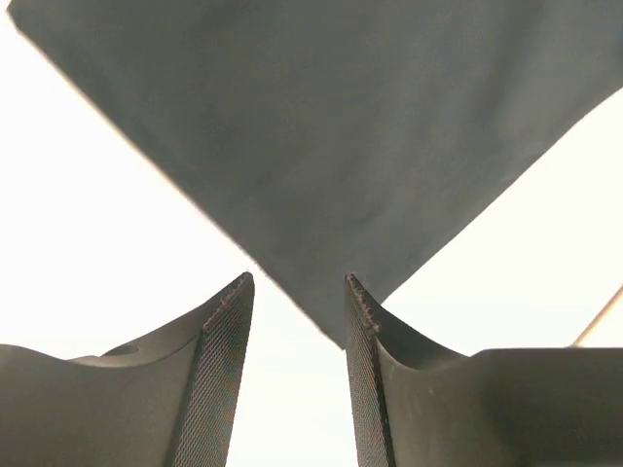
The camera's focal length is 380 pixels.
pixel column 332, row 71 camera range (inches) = 7.7
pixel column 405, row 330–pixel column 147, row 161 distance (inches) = 5.5
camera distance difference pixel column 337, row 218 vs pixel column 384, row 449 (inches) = 6.1
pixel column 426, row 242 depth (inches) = 10.2
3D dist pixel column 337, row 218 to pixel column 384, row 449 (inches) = 6.4
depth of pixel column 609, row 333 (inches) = 15.6
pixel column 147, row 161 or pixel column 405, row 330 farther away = pixel column 147, row 161
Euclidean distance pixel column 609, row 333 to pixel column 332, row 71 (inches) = 16.0
